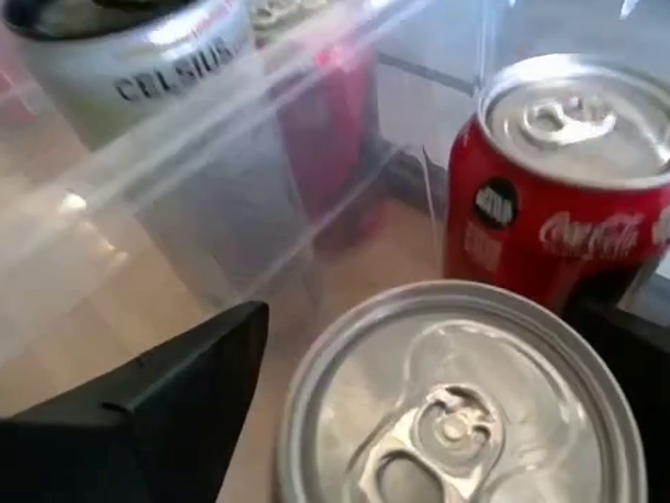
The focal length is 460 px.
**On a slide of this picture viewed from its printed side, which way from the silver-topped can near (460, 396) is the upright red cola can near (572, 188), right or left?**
Right.

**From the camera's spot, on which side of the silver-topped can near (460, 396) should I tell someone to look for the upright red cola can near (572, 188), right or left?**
Right.

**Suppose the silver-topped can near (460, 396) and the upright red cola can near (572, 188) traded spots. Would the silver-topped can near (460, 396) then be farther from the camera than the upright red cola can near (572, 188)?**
Yes.

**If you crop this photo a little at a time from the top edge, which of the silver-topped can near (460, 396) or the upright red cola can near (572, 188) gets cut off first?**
The upright red cola can.

